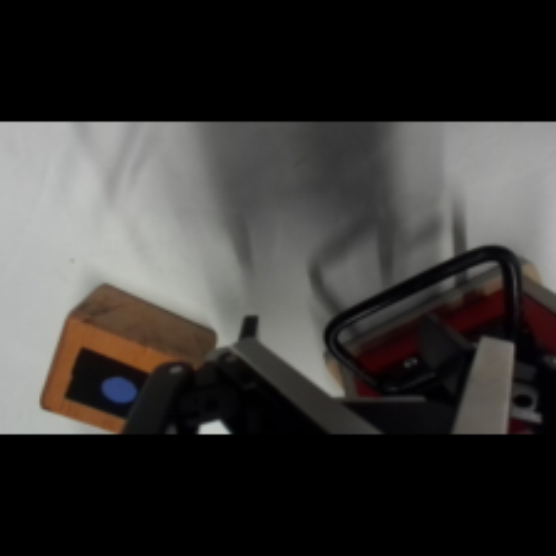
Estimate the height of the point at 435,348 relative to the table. about 79 mm
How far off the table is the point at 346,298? about 0 mm
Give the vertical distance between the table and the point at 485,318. about 28 mm
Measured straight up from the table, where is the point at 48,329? about 0 mm
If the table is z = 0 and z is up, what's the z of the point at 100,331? about 37 mm
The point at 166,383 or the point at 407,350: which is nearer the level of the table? the point at 407,350
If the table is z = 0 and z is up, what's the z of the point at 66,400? about 38 mm
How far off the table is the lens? about 185 mm
